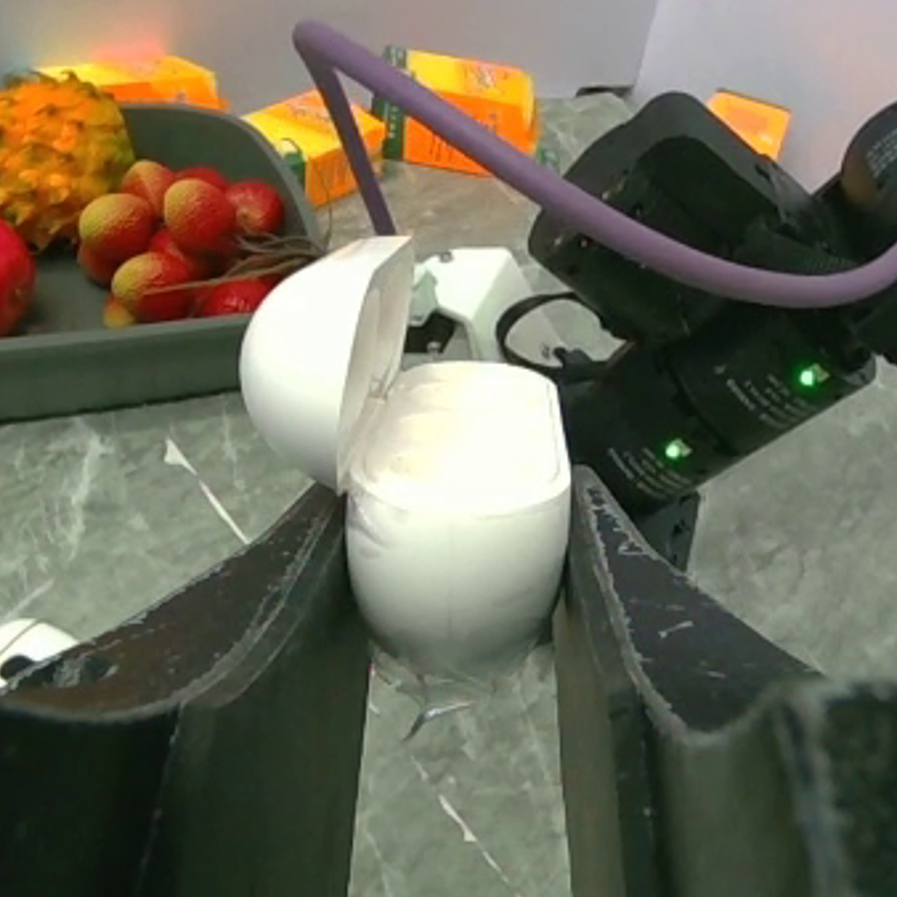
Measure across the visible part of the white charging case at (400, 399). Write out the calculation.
Actual span: about 4.7 cm
Endpoints: (323, 261), (535, 641)
Apparent span = sqrt((535 - 323)^2 + (641 - 261)^2) = 435 px
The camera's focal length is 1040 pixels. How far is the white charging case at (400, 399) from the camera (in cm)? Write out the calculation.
Distance from the camera = focal length * actual span / apparent span = 1040 * 4.7 / 435 = 11.2 cm
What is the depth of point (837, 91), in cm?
90.8
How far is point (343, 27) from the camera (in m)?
0.85
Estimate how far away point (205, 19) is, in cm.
77.4
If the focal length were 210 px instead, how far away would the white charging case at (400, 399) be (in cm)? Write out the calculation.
Distance from the camera = focal length * actual span / apparent span = 210 * 4.7 / 435 = 2.3 cm
